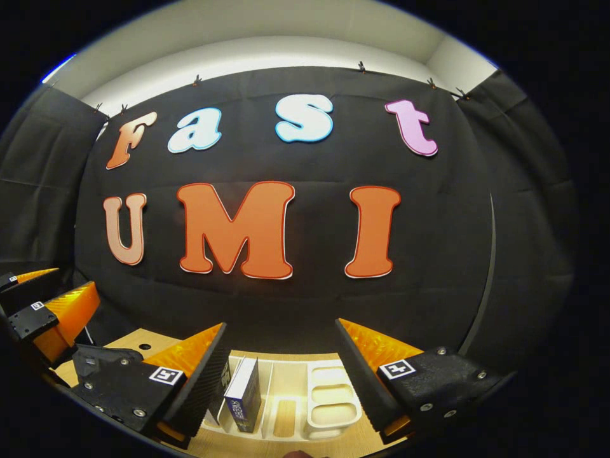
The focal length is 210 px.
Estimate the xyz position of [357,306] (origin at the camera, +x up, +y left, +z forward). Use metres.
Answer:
(-0.266, -0.167, 0.569)

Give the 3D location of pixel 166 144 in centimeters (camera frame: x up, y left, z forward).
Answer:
(35.2, 47.9, 54.4)

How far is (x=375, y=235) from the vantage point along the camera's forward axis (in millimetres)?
545

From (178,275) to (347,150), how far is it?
0.671 m

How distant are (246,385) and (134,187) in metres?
0.753

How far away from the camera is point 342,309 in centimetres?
56.9

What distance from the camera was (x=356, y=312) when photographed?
572mm

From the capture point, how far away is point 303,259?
21.36 inches

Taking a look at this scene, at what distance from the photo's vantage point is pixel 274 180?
1.738 feet

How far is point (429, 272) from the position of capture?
567 millimetres

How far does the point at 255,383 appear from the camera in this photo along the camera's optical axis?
0.943 ft

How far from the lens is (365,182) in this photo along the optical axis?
539 millimetres

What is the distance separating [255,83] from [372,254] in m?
0.802

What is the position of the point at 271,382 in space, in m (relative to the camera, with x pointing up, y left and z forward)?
(-0.397, 0.060, 0.336)

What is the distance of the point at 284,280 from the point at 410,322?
488 millimetres

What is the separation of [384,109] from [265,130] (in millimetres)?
425

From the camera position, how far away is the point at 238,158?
1.762 ft

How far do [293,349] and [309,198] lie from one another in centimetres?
56.9
